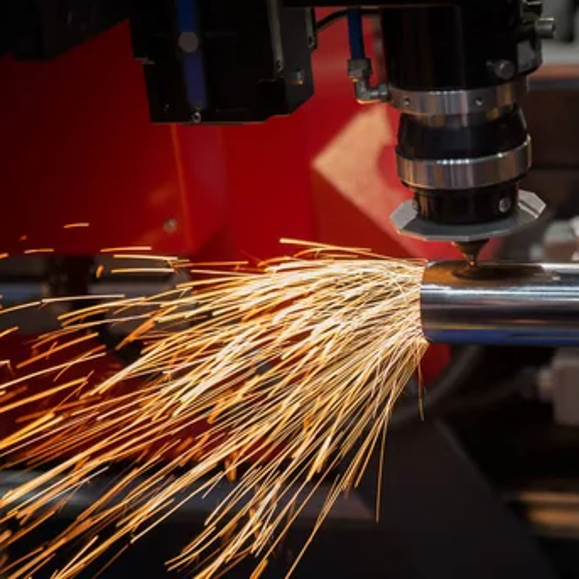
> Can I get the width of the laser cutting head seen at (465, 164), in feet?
0.3ft
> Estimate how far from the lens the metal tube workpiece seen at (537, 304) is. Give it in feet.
4.0ft
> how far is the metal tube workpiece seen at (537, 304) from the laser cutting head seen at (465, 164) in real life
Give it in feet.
0.3ft
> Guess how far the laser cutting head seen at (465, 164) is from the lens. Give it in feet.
4.0ft
